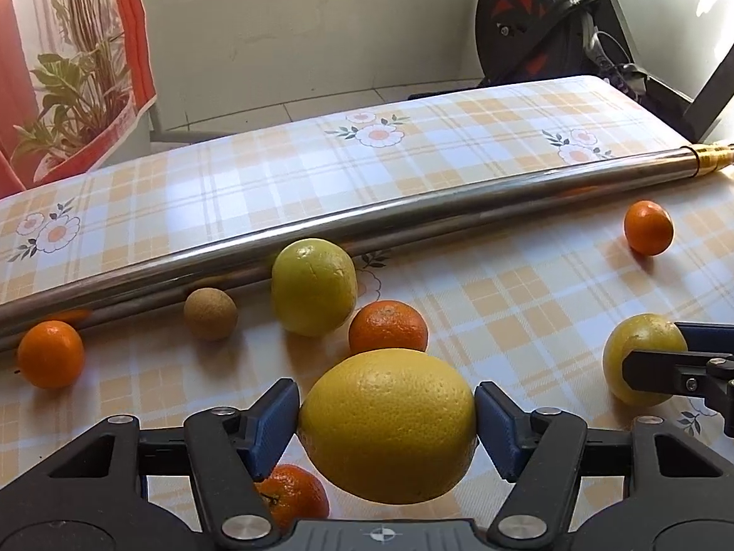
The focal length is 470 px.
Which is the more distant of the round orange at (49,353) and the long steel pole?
The long steel pole is further.
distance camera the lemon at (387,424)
The lemon at (387,424) sits about 120 mm away.
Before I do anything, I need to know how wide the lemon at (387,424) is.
Probably around 51 mm.
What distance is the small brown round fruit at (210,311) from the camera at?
The camera is 225 mm from the small brown round fruit at (210,311).
